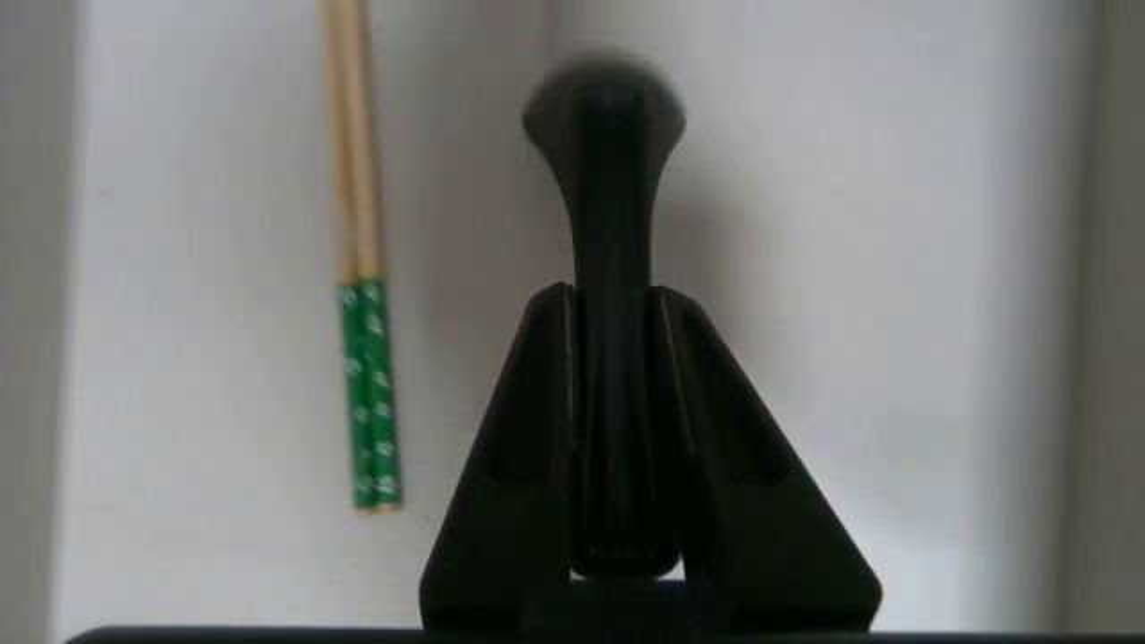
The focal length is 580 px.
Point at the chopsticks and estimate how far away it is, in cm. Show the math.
Pixel: (358, 269)
Opposite edges: (339, 256), (384, 253)
Apparent span = √((384 − 339)² + (256 − 253)²) = 45 px
Physical span ≈ 1.6 cm
Distance from the camera = focal length × physical span ÷ apparent span = 580 × 1.6 ÷ 45 = 20.6 cm
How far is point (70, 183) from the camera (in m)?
0.200
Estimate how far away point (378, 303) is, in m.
0.206
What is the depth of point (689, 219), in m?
0.198
